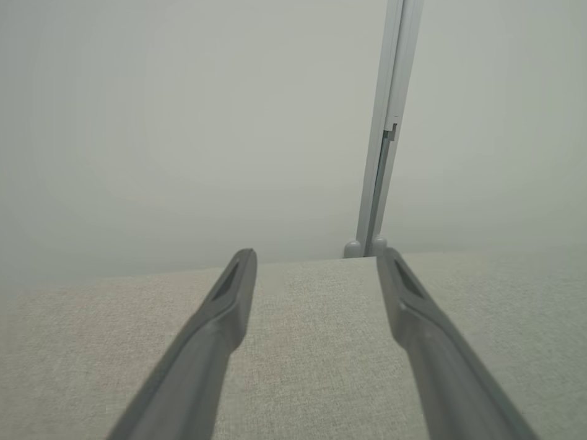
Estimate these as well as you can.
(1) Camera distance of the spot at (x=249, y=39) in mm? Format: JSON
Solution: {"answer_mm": 511}
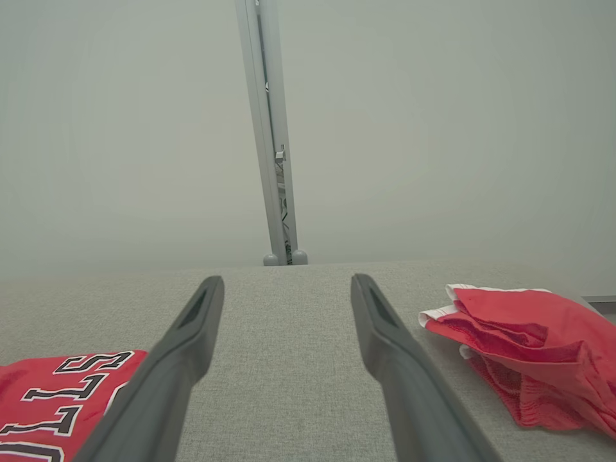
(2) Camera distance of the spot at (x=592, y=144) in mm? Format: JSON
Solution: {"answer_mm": 688}
